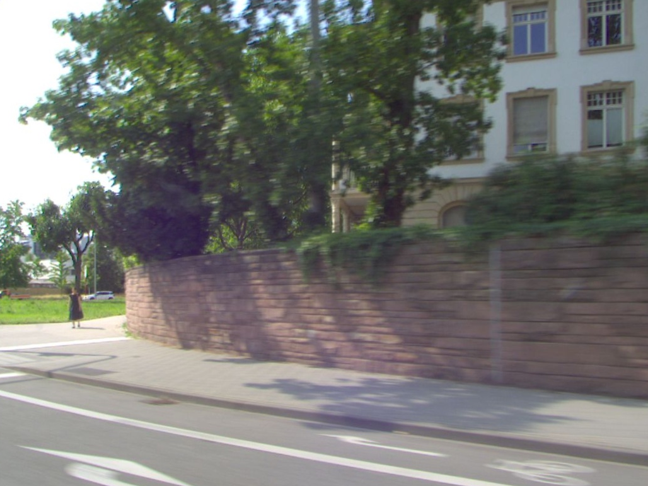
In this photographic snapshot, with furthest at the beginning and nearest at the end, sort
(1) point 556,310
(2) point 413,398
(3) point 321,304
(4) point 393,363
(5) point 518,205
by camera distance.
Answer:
(3) point 321,304
(4) point 393,363
(5) point 518,205
(1) point 556,310
(2) point 413,398

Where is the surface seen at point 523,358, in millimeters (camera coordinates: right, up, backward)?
(3043, -1745, -10066)

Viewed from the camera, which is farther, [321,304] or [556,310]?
[321,304]

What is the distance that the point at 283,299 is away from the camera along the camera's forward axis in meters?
13.2

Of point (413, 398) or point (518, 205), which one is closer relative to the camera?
point (413, 398)

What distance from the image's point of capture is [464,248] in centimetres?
1056

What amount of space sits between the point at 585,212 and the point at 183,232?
10822 millimetres

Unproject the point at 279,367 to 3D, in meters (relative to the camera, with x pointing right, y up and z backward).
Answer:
(-0.89, -2.36, -12.05)

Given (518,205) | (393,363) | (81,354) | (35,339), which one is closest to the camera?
(518,205)

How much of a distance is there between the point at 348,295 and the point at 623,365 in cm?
460

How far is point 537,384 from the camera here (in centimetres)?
993

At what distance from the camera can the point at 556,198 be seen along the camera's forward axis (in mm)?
10385

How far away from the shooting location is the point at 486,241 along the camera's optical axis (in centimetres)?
1044

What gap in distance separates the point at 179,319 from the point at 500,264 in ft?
30.6

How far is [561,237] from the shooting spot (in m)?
9.93

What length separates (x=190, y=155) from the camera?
1810 cm

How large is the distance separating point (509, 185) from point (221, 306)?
6.99m

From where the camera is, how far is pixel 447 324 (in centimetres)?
1075

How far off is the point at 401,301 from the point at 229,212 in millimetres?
7916

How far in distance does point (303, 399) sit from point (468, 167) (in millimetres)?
22966

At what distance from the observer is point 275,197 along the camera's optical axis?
40.1ft

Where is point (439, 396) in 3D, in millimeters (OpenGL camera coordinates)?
(1670, -2180, -9341)

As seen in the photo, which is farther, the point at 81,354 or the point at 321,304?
the point at 81,354
